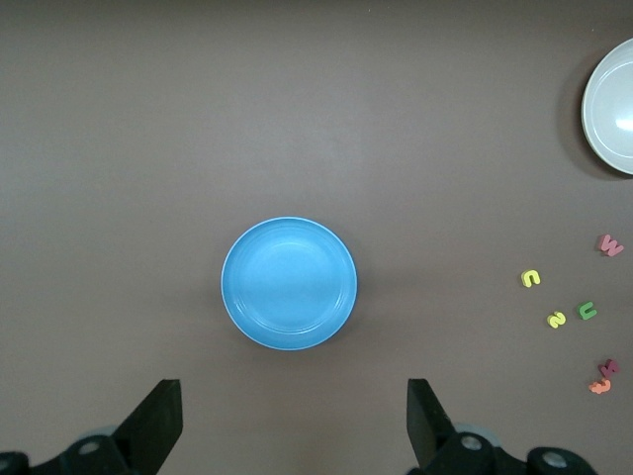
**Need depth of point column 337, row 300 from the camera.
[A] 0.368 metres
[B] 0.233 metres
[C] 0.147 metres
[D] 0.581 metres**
D

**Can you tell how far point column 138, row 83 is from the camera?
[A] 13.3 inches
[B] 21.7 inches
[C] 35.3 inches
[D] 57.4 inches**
B

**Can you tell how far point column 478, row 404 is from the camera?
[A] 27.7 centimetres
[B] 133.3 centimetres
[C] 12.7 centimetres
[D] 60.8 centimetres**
D

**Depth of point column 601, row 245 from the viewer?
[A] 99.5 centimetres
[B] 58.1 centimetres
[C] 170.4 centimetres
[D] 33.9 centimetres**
B

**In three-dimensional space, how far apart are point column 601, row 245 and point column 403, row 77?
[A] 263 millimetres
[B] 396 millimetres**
B

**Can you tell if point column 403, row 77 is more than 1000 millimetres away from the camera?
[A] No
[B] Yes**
A

